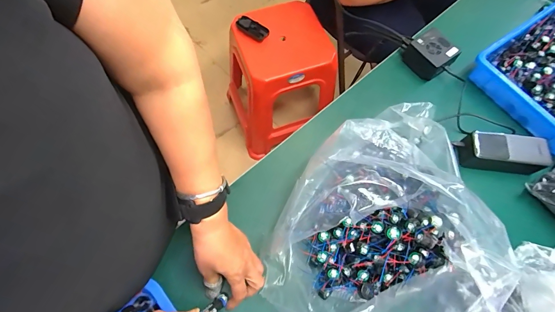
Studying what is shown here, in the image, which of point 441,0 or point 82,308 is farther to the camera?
point 441,0

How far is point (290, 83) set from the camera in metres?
0.98

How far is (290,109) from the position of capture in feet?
4.97

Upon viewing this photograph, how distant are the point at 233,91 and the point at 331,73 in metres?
0.47

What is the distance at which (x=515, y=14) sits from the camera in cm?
77.1

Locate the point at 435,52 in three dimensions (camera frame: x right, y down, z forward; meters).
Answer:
(0.311, -0.204, 0.602)

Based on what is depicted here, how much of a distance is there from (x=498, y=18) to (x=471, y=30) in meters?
0.07

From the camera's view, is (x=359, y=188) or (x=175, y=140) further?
(x=359, y=188)

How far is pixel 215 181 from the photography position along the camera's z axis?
38.0 centimetres

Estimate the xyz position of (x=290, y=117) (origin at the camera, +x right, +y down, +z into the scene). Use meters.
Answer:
(0.067, -0.189, 1.519)

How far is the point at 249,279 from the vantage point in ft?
1.44

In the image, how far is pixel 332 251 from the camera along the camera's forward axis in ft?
1.45

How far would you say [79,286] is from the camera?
0.26m

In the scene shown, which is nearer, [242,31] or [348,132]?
[348,132]

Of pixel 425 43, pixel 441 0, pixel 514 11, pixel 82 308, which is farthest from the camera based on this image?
pixel 441 0

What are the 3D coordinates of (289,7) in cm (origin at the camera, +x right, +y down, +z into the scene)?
(4.3, -51.8, 106.8)

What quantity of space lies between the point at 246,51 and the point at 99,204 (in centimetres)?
85.9

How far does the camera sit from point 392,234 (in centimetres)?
39.5

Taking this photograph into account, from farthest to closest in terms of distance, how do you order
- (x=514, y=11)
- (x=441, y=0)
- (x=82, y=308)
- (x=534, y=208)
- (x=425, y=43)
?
(x=441, y=0) → (x=514, y=11) → (x=425, y=43) → (x=534, y=208) → (x=82, y=308)

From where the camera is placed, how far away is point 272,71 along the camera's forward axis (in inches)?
37.75

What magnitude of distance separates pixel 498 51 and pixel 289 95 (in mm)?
964

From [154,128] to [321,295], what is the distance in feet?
1.06

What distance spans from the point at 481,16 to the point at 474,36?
0.186 ft
